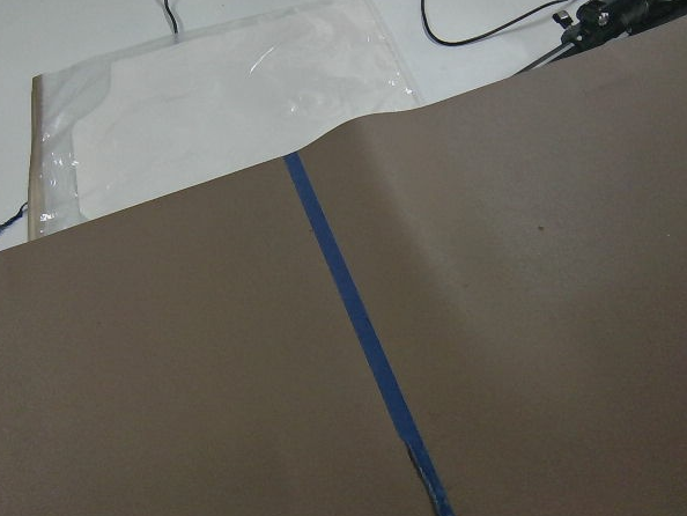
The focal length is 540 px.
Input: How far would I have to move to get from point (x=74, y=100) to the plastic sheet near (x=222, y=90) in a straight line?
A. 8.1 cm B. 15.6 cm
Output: B
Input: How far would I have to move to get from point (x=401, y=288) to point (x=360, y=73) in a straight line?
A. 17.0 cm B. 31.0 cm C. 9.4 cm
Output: B
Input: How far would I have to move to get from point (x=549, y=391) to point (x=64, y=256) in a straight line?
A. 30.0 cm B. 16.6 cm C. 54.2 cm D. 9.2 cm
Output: A
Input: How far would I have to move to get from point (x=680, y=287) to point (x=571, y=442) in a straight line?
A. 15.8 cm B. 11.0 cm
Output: B
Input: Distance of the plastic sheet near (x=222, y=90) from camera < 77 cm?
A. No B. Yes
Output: B
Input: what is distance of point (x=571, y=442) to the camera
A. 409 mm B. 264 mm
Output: B
